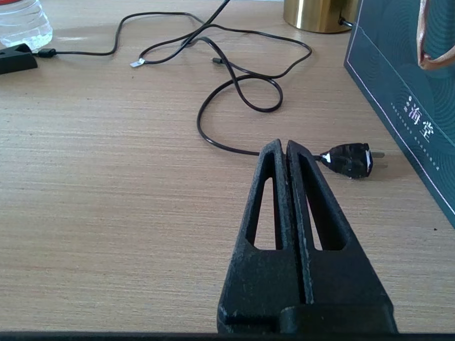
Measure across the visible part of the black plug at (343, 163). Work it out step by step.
Real span ≈ 2.9 cm
Edge pixels: (342, 144), (345, 175)
Span in the image = √((345 - 342)² + (175 - 144)²) = 31 px
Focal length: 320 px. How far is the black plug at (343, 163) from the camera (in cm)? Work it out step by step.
Distance from the camera = focal length × real span / span in the image = 320 × 2.9 / 31 = 29.9 cm
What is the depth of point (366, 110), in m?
0.367
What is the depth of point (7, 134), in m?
0.331
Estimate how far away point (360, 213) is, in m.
0.276
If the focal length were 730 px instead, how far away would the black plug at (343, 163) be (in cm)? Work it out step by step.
Distance from the camera = focal length × real span / span in the image = 730 × 2.9 / 31 = 68.3 cm
